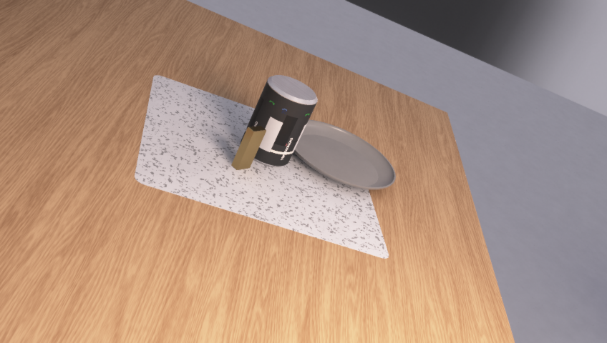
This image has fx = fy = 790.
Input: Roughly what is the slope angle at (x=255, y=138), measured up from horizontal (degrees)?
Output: 90
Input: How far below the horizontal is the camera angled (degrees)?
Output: 25
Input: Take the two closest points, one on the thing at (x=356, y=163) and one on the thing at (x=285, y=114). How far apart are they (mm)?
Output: 6
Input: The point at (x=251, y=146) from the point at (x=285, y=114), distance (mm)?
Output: 63
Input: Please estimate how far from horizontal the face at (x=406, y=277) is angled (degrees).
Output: 0
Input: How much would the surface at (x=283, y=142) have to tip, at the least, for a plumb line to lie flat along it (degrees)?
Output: 0
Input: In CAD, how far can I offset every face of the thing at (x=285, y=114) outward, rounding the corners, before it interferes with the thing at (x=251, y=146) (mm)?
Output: 20
